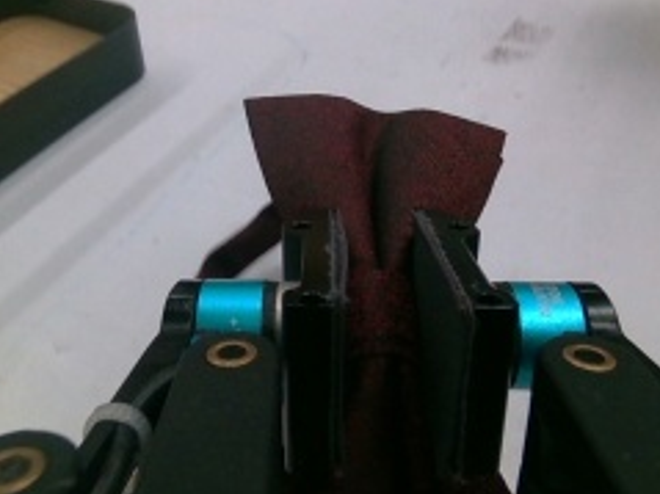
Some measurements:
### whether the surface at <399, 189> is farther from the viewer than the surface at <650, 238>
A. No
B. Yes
A

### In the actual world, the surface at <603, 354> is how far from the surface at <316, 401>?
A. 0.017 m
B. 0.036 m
B

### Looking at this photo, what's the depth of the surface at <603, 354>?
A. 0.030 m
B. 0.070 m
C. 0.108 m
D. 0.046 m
B

